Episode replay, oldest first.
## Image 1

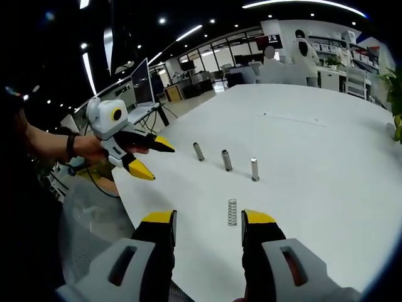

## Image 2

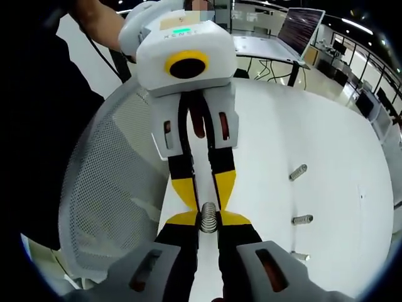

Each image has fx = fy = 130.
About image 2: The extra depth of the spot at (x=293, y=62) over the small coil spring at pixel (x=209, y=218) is 178 mm.
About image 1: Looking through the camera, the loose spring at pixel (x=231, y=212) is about 234 mm away.
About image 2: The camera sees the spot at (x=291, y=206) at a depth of 218 mm.
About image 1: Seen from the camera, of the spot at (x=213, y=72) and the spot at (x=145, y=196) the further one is the spot at (x=213, y=72).
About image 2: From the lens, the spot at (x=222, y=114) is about 121 mm away.
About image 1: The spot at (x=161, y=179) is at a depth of 379 mm.
